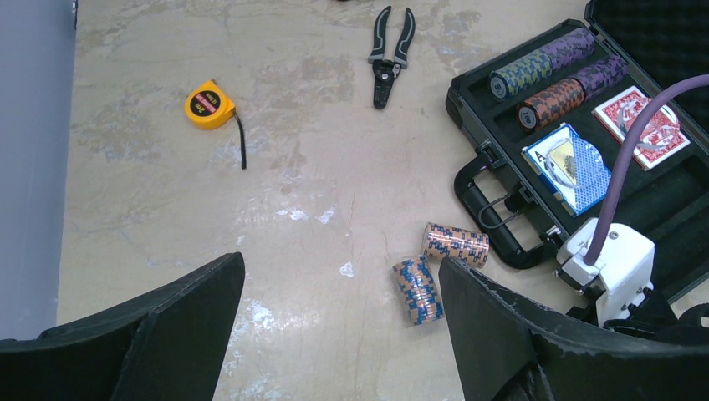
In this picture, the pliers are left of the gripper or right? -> right
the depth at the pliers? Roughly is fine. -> 503 mm
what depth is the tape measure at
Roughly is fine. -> 471 mm
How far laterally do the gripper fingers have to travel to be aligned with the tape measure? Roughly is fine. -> 188 mm left
